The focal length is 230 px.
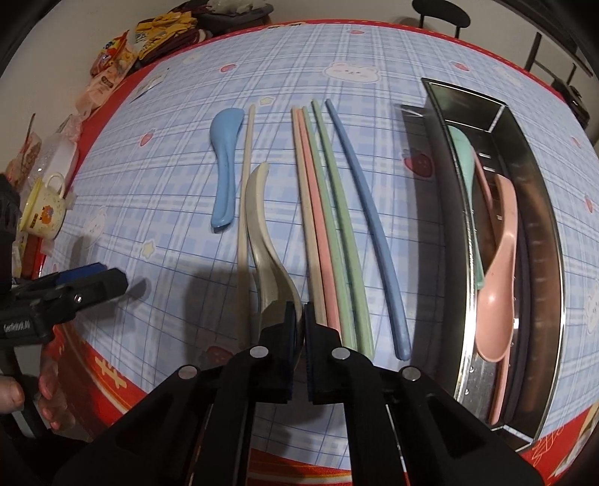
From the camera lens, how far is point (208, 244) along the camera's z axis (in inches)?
6.52

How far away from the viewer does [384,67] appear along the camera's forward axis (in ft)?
0.668

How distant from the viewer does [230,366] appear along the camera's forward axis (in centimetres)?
6.8

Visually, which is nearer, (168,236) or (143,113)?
(168,236)

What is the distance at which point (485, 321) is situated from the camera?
9.9 cm

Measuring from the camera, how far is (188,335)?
14.7 centimetres

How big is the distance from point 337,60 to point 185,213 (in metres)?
0.263

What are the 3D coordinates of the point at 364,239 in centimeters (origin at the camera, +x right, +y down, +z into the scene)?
(4.3, -0.6, 14.6)

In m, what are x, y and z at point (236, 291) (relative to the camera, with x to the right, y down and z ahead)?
(-0.041, 0.029, 0.150)

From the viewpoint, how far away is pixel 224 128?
0.185 m

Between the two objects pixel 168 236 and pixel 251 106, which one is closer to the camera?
pixel 168 236

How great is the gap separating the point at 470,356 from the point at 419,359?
4.3 cm

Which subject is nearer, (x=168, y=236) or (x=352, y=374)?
(x=352, y=374)

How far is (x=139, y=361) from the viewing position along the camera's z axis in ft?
0.480

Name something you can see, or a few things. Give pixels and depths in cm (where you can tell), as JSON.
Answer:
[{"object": "steel tray", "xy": [550, 239]}, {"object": "blue spoon", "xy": [224, 164], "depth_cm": 17.9}, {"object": "blue chopstick", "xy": [367, 209], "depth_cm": 14.7}, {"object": "pink spoon", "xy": [498, 269]}, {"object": "cream mug", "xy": [45, 209]}, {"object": "beige spoon", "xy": [261, 224], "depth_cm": 15.7}]

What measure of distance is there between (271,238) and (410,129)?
15.3 cm

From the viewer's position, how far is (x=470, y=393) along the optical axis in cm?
9.8

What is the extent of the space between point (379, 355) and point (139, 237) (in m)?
0.225
